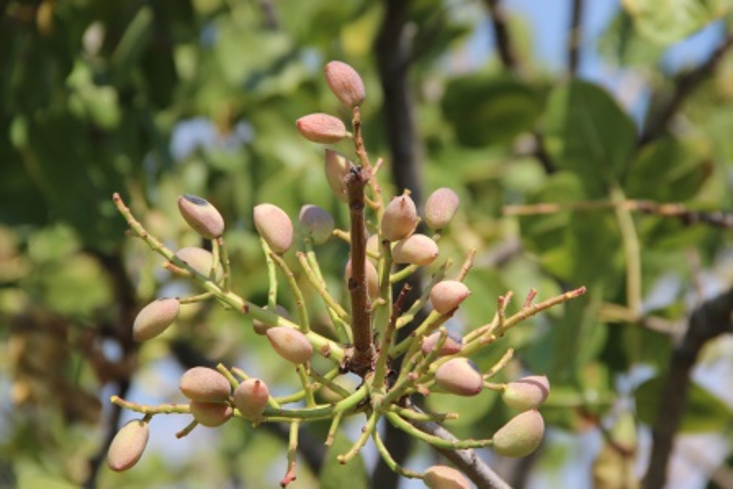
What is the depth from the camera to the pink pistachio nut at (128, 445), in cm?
118.9
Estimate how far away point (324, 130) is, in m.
1.212
